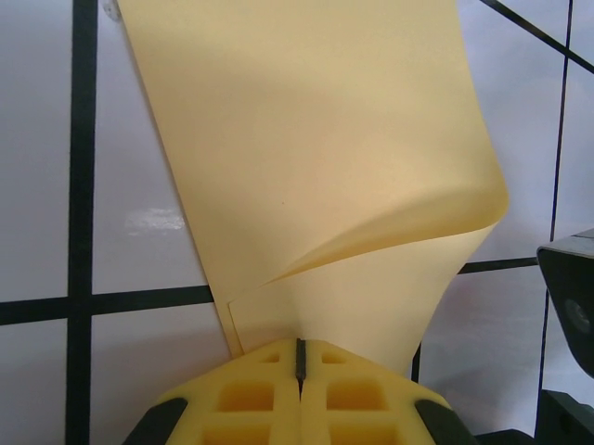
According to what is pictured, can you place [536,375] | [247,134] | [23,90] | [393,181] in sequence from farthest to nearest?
[536,375]
[393,181]
[247,134]
[23,90]

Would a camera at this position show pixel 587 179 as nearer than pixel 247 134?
No

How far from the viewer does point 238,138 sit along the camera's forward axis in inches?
3.28

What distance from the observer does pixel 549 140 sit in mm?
170

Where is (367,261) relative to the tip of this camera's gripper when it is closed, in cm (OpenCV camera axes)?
(2.0, -2.3, 1.4)

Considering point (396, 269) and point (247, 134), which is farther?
point (396, 269)

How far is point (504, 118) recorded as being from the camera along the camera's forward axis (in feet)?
0.481

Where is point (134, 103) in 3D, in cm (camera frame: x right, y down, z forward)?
(-3.1, -2.4, 7.1)

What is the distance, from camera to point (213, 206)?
0.081 m

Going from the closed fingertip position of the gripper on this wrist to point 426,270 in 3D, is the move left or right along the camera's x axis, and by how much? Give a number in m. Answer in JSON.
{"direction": "right", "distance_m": 0.043}

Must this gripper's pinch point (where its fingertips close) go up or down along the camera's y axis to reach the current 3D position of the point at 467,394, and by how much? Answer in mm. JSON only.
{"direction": "down", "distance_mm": 34}

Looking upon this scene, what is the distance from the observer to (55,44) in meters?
0.063

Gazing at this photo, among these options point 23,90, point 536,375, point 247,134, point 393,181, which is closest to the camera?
point 23,90

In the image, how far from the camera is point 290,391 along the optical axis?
0.067 meters

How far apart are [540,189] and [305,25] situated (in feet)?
0.458

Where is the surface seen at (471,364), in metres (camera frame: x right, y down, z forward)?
(0.070, 0.056, 0.145)

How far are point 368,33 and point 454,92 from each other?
0.042 meters

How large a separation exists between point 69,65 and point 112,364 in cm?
5.7

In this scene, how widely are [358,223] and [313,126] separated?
0.031 meters

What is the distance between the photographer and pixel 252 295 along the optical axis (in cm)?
8.7

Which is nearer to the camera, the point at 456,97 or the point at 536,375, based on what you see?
the point at 456,97

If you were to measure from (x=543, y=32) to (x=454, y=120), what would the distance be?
7.9 cm

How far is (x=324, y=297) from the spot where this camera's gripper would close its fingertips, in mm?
17

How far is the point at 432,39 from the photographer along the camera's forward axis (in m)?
0.118

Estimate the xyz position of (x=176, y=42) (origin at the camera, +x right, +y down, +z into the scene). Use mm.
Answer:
(-24, -37, 74)

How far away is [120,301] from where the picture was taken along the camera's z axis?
72mm

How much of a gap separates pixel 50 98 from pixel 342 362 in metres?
0.075
